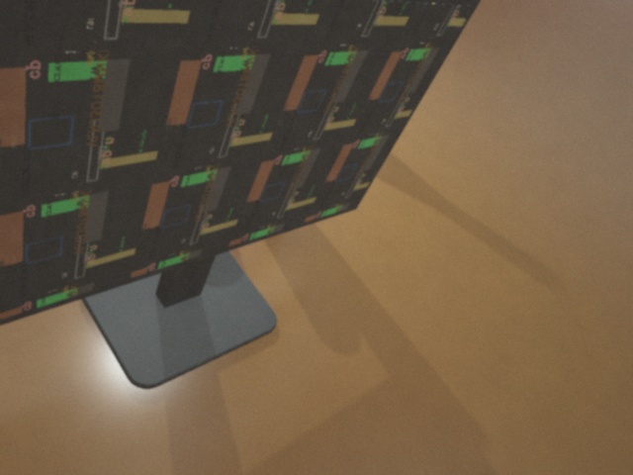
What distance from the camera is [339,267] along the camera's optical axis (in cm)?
88.9

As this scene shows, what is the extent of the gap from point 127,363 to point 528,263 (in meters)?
0.817

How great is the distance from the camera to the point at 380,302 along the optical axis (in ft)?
2.853

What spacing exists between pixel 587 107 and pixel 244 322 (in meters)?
1.711

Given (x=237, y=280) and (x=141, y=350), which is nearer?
(x=141, y=350)

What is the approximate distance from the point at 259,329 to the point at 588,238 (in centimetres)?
91.1

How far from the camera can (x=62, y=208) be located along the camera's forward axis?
441 millimetres

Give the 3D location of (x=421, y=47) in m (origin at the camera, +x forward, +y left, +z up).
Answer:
(0.602, -0.117, 0.212)

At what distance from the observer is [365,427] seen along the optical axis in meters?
0.703

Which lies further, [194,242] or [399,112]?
[399,112]

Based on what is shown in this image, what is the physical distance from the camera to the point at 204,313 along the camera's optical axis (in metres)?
0.717

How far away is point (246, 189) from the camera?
593mm

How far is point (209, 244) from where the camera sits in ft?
2.069

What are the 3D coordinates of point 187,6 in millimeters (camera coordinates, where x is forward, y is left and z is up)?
(374, 89, 160)

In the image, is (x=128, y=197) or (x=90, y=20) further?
(x=128, y=197)

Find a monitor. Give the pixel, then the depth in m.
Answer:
(191,152), 0.490 m

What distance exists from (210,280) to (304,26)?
15.99 inches

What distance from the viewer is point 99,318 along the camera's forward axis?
65.5 cm
